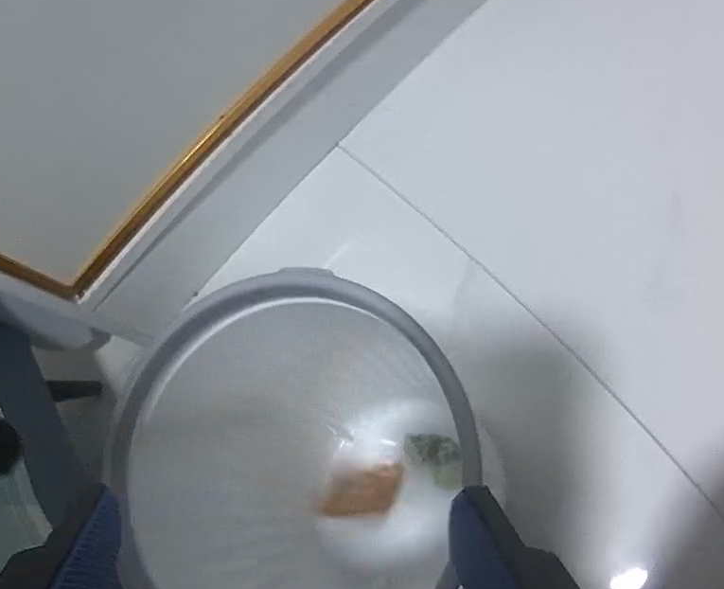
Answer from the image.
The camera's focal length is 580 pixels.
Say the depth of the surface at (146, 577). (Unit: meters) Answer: About 0.262 m from the camera.
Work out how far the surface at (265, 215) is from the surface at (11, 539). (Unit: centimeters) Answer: Somewhere around 39.2 cm.
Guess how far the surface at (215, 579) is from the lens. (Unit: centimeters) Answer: 29.5 cm or so.
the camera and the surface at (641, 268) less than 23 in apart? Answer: Yes.
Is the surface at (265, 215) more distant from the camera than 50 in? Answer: No.
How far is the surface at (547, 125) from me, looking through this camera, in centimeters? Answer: Roughly 50.5 cm from the viewpoint.
